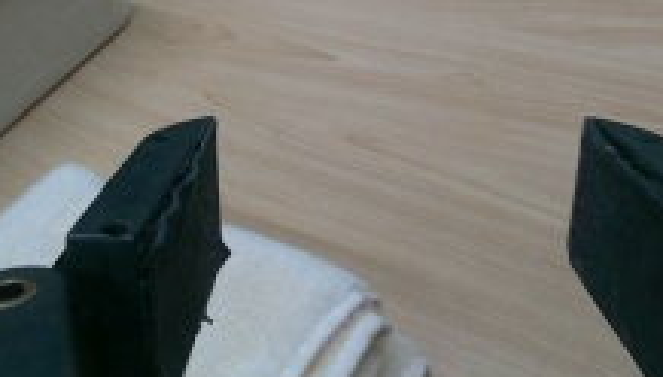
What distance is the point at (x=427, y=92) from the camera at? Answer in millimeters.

Approximately 332 millimeters

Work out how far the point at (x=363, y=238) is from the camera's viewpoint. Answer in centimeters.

Approximately 28.0 centimeters

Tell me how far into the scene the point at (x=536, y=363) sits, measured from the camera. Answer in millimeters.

Approximately 234 millimeters

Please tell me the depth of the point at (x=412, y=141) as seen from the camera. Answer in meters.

Approximately 0.312 meters

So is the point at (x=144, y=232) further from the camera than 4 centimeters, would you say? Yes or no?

Yes

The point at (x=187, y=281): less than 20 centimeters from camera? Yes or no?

Yes

